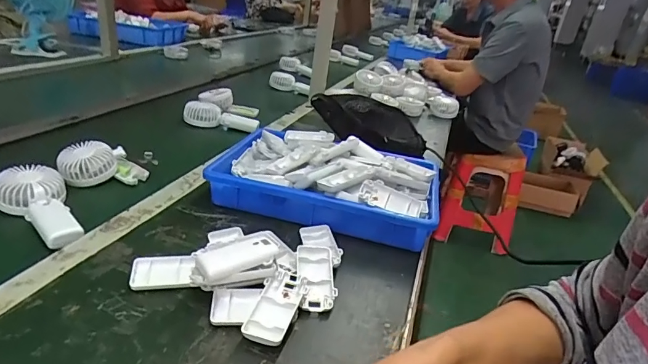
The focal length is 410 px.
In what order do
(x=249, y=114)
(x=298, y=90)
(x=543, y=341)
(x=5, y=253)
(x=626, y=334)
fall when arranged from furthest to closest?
(x=298, y=90) > (x=249, y=114) > (x=5, y=253) > (x=543, y=341) > (x=626, y=334)

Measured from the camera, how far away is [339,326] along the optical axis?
0.478 metres

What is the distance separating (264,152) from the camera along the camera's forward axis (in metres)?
0.778

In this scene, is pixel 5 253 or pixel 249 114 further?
pixel 249 114

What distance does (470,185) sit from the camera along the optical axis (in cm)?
245.0

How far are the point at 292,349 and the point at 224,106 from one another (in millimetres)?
895

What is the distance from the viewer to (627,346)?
217mm

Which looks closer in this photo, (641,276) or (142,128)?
(641,276)

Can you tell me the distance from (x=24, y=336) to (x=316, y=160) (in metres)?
0.455

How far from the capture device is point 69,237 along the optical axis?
57.5 cm

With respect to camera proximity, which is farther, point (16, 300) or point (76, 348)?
point (16, 300)

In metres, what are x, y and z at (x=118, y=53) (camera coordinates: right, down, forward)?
(-0.850, -0.534, 1.719)

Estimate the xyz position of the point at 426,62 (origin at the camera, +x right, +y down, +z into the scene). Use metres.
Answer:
(0.570, -0.665, 2.293)

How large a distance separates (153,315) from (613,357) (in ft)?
1.377

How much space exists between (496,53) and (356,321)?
1.511 metres

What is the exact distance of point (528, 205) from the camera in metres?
2.624

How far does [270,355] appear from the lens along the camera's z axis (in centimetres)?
42.4

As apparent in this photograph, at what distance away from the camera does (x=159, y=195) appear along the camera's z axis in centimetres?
68.9

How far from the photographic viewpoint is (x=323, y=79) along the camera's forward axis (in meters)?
1.482

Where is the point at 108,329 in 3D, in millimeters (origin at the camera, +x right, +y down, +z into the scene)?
(-225, 154, 433)

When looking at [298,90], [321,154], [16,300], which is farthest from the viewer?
[298,90]

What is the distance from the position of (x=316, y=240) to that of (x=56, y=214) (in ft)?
1.237

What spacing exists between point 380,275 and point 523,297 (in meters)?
0.225
